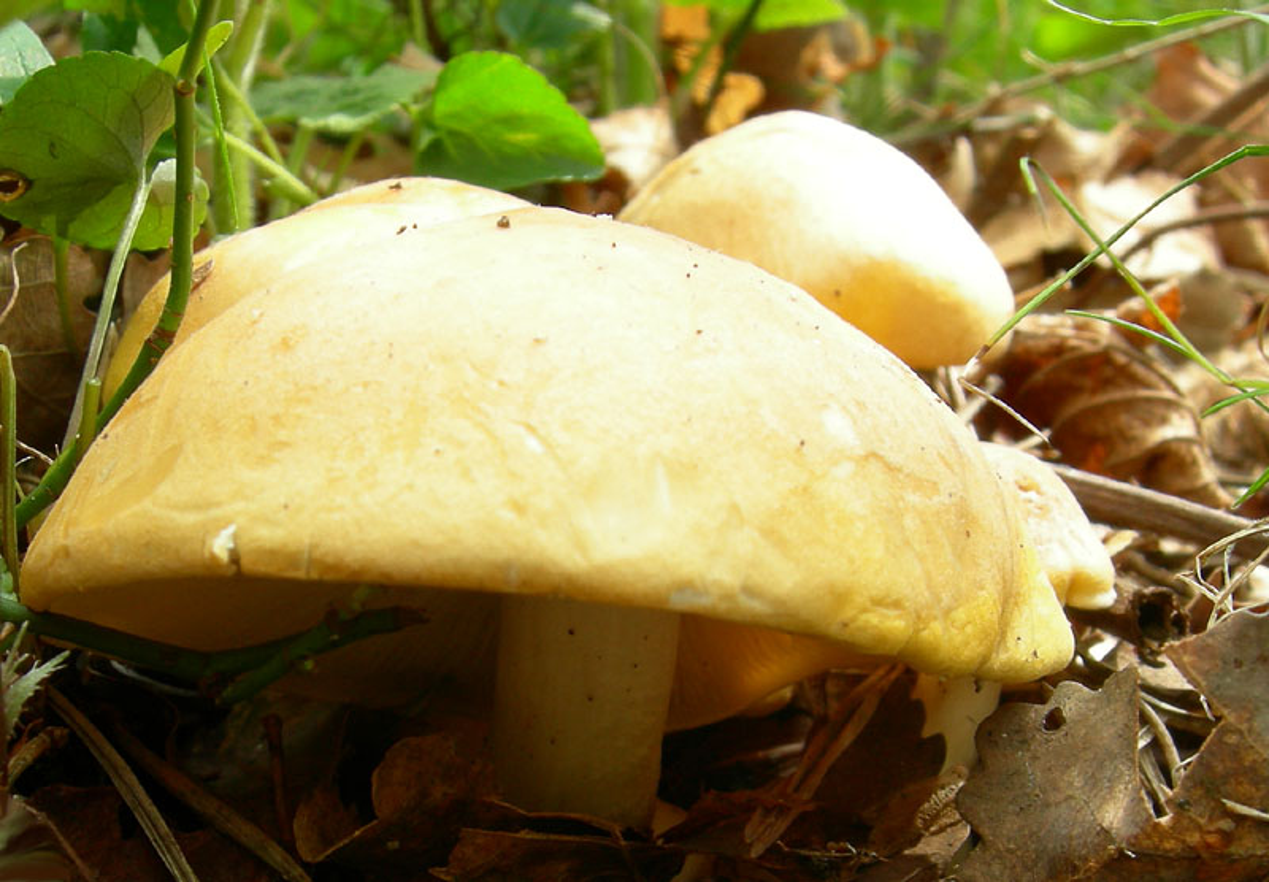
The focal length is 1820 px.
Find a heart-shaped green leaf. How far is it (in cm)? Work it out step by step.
Location: (505, 126)
Endpoints: (432, 102), (603, 159)
Span in pixels = √((603 − 432)² + (159 − 102)²) = 180 px
Physical span ≈ 2.5 cm
Depth = focal length × physical span / span in pixels = 1820 × 2.5 / 180 = 25.3 cm
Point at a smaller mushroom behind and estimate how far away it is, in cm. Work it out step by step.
Location: (839, 229)
Endpoints: (681, 156), (1011, 311)
Span in pixels = √((1011 − 681)² + (311 − 156)²) = 365 px
Physical span ≈ 4.5 cm
Depth = focal length × physical span / span in pixels = 1820 × 4.5 / 365 = 22.4 cm
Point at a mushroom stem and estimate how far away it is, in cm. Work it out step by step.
Location: (582, 706)
Endpoints: (579, 602), (582, 812)
Span in pixels = √((582 − 579)² + (812 − 602)²) = 210 px
Physical span ≈ 2.3 cm
Depth = focal length × physical span / span in pixels = 1820 × 2.3 / 210 = 19.9 cm
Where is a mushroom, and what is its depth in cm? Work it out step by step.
Location: (544, 486)
Endpoints: (84, 462), (1012, 517)
Span in pixels = √((1012 − 84)² + (517 − 462)²) = 930 px
Physical span ≈ 8.2 cm
Depth = focal length × physical span / span in pixels = 1820 × 8.2 / 930 = 16.0 cm
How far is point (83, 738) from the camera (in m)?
0.193
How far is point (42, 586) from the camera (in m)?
0.164
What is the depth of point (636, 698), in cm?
19.4
